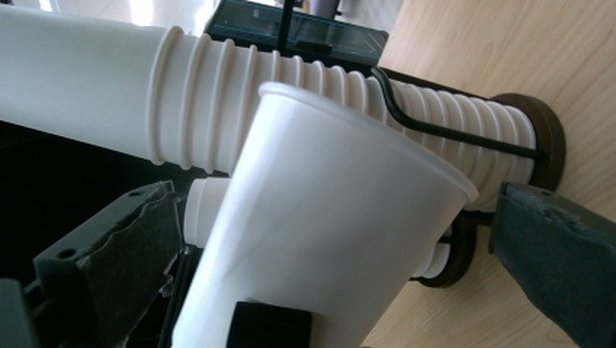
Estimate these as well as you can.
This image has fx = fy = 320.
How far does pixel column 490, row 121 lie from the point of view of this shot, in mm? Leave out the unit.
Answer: 212
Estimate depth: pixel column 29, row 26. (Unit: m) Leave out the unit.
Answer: 0.161
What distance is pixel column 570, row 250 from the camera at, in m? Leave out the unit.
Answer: 0.071
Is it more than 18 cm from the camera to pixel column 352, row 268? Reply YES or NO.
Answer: NO
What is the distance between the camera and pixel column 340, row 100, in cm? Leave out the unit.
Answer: 18.8
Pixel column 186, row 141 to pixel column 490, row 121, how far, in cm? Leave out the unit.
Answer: 19.6
